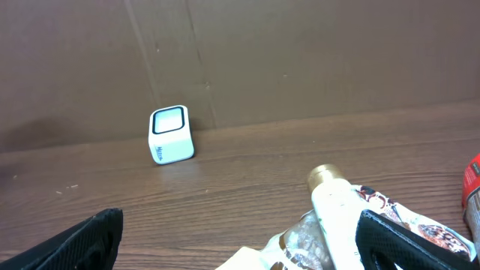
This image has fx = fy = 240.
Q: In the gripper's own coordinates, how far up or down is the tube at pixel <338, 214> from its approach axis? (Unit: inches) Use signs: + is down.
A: +4.2
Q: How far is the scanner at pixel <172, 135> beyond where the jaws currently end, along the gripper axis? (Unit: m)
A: 0.391
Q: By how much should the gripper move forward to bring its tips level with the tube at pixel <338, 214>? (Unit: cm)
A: 12.0
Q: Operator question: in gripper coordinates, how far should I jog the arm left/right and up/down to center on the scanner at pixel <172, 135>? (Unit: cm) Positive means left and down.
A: +14.1, +14.4
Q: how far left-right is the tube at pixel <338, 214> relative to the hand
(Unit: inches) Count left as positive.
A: -4.0
